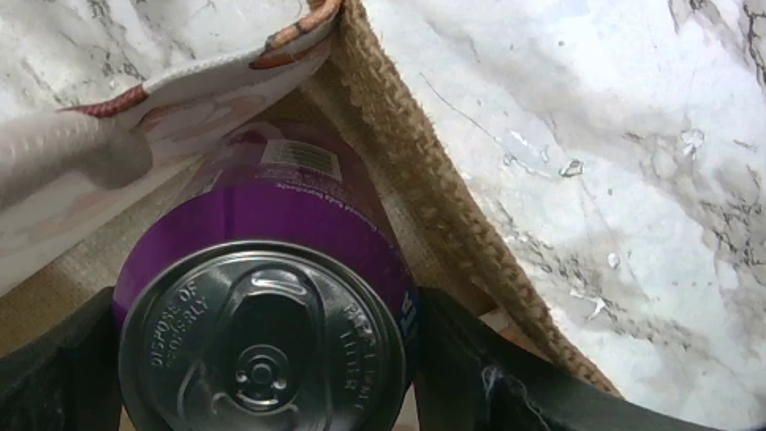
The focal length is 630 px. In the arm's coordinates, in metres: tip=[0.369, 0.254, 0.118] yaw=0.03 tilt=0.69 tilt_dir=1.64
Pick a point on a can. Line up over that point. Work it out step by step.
Can: pixel (265, 301)
Where the gripper would land: (273, 298)
Gap right in the picture ~ 0.000 m
Gap up in the picture ~ 0.010 m
Picture right, in the arm's axes = (cos(yaw), sin(yaw)) = (cos(0.03), sin(0.03)) = (1.000, 0.030)
Picture up, in the arm's axes = (-sin(yaw), cos(yaw)) = (-0.030, 1.000)
Move = gap right * picture right + gap up * picture up = 0.000 * (1.000, 0.030) + 0.010 * (-0.030, 1.000) = (0.000, 0.010) m
Goal = tip + move = (0.369, 0.254) + (0.000, 0.010) = (0.369, 0.264) m
Distance to move = sqrt(0.000**2 + 0.010**2) = 0.010 m
Lined up before moving (within 0.02 m)? 0.010 < 0.02, so yes
